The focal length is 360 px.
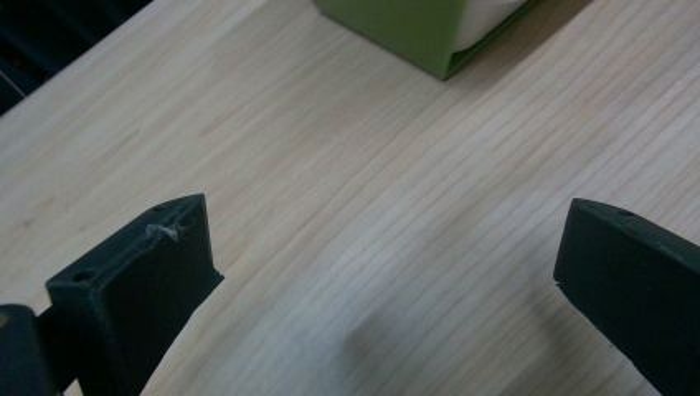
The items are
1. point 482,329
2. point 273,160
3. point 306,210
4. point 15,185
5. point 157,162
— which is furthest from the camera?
point 15,185

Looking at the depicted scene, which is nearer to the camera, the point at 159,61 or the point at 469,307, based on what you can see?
the point at 469,307

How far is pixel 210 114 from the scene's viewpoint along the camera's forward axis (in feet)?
0.720

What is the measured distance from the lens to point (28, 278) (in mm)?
207

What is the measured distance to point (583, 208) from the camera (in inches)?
3.06

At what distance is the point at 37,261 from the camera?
0.212m

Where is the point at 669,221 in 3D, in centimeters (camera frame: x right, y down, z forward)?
(9.4, 0.7, 10.4)

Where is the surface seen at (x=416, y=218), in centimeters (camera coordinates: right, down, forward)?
(2.5, 0.8, 13.5)

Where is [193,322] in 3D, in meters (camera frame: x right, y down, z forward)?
(-0.065, 0.051, 0.148)

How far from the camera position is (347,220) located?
0.146 m

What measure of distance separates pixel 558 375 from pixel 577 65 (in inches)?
4.56

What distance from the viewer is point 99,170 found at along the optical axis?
0.236 metres

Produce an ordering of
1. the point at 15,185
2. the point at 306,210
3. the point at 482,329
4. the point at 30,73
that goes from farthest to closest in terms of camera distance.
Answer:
1. the point at 30,73
2. the point at 15,185
3. the point at 306,210
4. the point at 482,329

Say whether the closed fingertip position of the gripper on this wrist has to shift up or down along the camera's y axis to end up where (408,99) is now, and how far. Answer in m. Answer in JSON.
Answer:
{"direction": "up", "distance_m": 0.053}

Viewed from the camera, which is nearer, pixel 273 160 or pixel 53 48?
pixel 273 160

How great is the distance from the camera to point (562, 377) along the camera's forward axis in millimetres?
96

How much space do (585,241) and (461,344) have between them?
5.0 centimetres

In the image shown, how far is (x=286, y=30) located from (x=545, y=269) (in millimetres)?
209

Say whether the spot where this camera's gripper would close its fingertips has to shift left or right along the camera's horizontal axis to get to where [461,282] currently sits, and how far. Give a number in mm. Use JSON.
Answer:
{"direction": "right", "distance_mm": 27}

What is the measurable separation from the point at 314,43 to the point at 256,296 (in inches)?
5.98

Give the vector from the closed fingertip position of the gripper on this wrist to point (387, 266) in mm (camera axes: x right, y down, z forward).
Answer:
(4, 17, 16)

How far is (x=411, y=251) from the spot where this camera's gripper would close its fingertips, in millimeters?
23

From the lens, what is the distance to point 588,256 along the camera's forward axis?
0.078 metres

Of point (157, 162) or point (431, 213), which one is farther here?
point (157, 162)

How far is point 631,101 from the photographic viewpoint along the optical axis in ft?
0.413

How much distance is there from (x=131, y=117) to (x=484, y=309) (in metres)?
0.263

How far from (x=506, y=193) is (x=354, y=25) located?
0.128m
